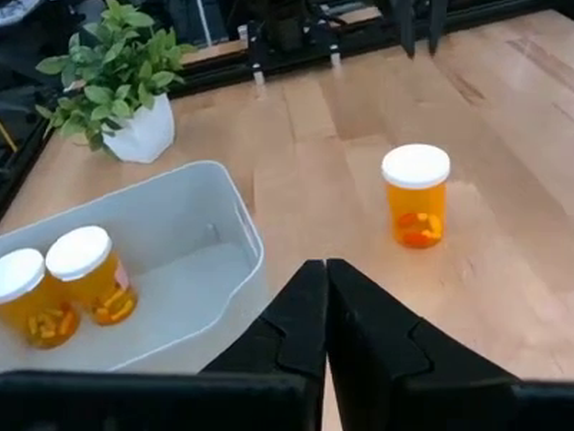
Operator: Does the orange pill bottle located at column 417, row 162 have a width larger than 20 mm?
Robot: yep
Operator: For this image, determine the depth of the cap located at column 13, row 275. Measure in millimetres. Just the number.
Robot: 321
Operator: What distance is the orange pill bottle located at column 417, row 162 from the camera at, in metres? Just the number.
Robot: 0.323
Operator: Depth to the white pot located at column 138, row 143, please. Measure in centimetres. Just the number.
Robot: 49.7
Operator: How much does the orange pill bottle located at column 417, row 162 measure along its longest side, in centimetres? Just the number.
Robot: 7.4
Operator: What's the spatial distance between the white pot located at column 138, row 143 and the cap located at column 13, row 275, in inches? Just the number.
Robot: 8.4
